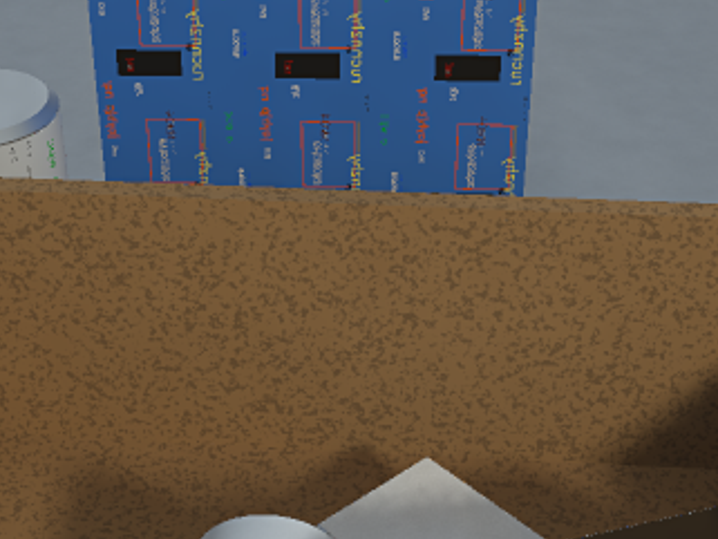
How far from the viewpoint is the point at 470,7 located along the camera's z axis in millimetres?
609

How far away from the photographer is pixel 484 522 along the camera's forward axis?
1.761ft

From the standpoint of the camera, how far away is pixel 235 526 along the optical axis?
46.4 centimetres

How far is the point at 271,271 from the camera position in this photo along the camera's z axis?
568 millimetres

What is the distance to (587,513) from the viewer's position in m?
0.585

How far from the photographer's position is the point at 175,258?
22.33 inches

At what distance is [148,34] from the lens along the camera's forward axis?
620 mm

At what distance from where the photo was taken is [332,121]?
0.640 meters

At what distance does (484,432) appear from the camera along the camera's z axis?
0.604 meters
